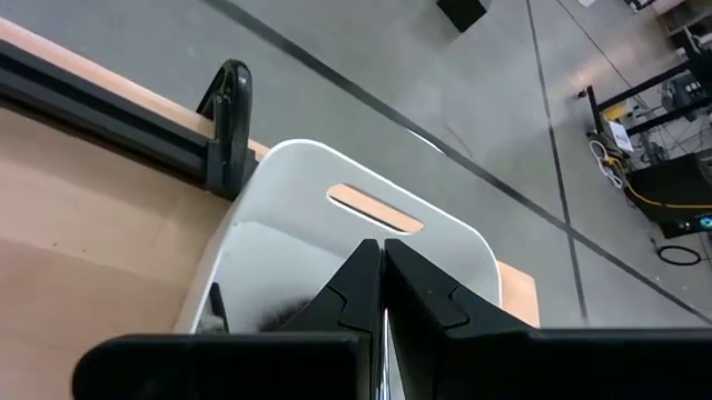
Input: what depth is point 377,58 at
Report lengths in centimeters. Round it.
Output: 187 cm.
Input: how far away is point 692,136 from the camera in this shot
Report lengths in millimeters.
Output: 3798 mm.
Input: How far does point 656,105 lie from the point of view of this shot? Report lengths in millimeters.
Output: 3794 mm.
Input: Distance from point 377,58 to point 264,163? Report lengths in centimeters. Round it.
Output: 187 cm.
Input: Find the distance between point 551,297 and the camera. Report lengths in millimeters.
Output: 2051 mm.
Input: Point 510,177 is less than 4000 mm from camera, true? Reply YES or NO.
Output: YES.
